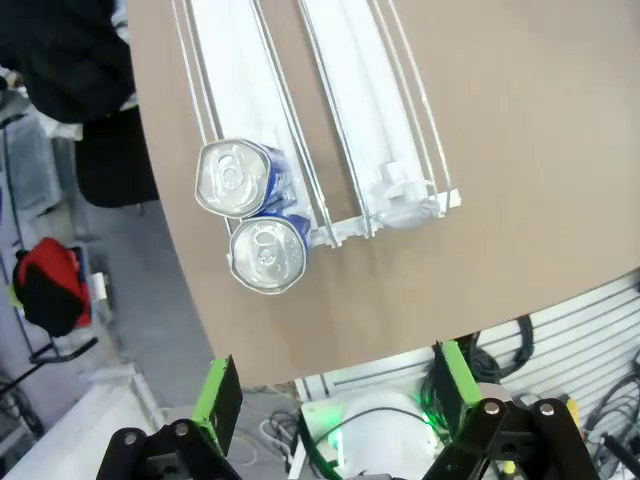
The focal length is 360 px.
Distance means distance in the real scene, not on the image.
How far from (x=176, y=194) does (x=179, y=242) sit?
0.170 feet

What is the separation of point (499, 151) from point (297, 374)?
0.337m

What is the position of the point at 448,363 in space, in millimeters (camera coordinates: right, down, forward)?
(46, 40, 127)

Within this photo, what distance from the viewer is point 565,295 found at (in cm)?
38.3

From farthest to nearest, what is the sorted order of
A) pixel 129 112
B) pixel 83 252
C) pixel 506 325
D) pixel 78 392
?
pixel 78 392
pixel 83 252
pixel 129 112
pixel 506 325

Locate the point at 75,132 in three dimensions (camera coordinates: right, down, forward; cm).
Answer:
(-64.8, -32.5, 73.6)

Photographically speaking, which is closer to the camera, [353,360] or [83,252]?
[353,360]

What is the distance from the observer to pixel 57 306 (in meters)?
1.096

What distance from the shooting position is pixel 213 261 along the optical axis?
14.70 inches

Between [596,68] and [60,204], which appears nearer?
[596,68]

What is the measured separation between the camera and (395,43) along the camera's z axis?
326 millimetres

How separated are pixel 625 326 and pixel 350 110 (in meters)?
0.675

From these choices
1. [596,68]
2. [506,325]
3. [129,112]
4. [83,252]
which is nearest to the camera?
[596,68]

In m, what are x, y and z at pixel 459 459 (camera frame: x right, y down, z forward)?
(0.035, 0.052, 0.080)

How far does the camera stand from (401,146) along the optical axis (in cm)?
34.2

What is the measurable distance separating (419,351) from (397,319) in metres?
0.177

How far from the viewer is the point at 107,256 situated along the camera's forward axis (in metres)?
1.327

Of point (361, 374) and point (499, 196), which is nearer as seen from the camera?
point (499, 196)

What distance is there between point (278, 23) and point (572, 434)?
0.400 meters

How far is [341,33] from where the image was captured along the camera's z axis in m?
0.319

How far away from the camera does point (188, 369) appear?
142.4 centimetres

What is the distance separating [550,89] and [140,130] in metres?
0.899

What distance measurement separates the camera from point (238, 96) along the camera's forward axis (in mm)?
333
